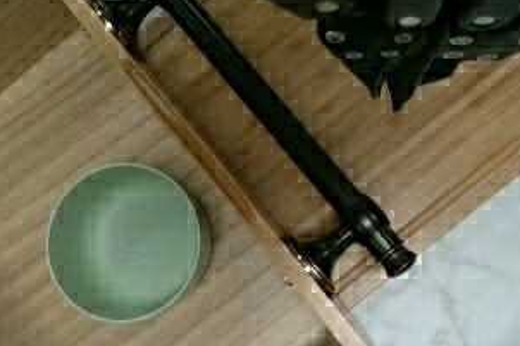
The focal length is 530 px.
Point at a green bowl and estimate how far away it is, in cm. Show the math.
Pixel: (126, 241)
Edge pixels: (78, 181), (173, 301)
Apparent size = sqrt((173 - 78)^2 + (301 - 181)^2) = 153 px
True size: about 11.5 cm
Depth = focal length * true size / apparent size = 530 * 11.5 / 153 = 39.8 cm
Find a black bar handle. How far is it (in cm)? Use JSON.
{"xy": [274, 126], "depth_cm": 36.9}
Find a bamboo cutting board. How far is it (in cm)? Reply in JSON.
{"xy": [464, 145], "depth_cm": 42.7}
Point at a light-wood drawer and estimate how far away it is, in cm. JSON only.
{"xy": [16, 119], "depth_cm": 44.9}
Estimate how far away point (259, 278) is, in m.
0.419
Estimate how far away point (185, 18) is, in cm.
39.3
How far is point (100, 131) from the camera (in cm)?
44.1
